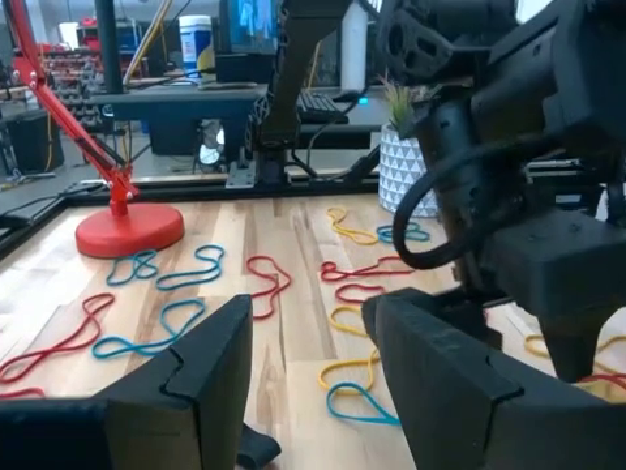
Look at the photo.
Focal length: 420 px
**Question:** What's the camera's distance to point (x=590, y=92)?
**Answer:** Seen from the camera, point (x=590, y=92) lies at a depth of 18 cm.

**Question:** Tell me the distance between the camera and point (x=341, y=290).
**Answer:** The photo places point (x=341, y=290) at a depth of 47 cm.

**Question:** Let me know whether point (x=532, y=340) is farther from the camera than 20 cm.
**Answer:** yes

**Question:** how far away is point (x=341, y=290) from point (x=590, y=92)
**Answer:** The vector from point (x=590, y=92) to point (x=341, y=290) has a length of 32 cm.

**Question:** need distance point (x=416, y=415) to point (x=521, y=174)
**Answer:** The segment joining point (x=416, y=415) and point (x=521, y=174) has a length of 20 cm.

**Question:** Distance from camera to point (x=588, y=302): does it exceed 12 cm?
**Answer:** yes

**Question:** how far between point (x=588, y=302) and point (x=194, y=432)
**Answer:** The vector from point (x=588, y=302) to point (x=194, y=432) has a length of 21 cm.

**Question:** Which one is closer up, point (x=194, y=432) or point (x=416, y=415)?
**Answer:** Checking point (x=194, y=432) against point (x=416, y=415), the one with less depth is point (x=194, y=432).

